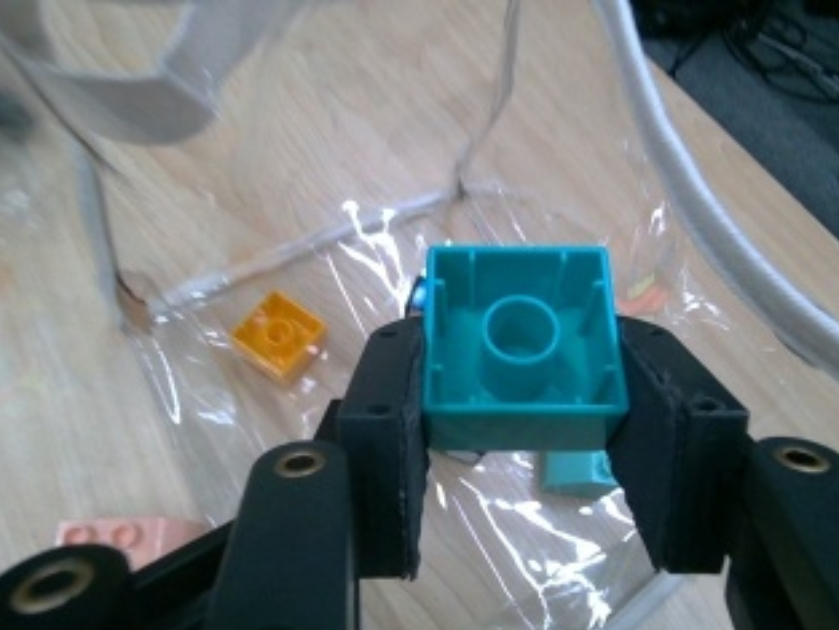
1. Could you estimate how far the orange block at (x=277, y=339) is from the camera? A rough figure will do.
Approximately 273 mm.
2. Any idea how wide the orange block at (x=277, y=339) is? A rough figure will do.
Approximately 34 mm.
